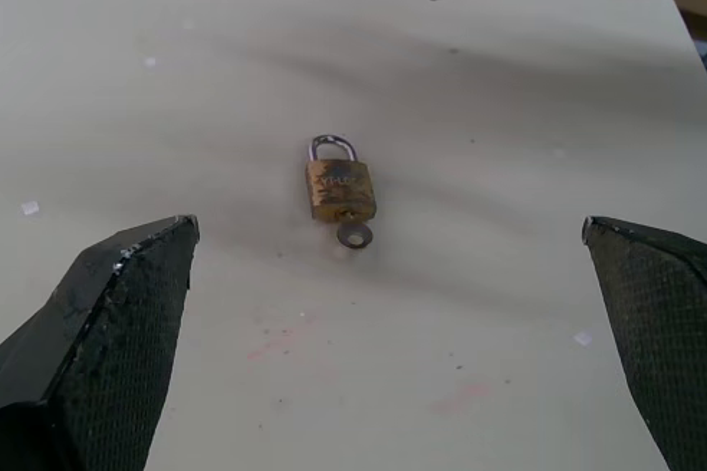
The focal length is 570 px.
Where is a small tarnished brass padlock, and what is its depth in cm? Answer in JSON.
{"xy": [341, 190], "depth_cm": 19.8}
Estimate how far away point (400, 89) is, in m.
0.255
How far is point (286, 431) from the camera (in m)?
0.141
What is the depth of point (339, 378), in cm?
15.7
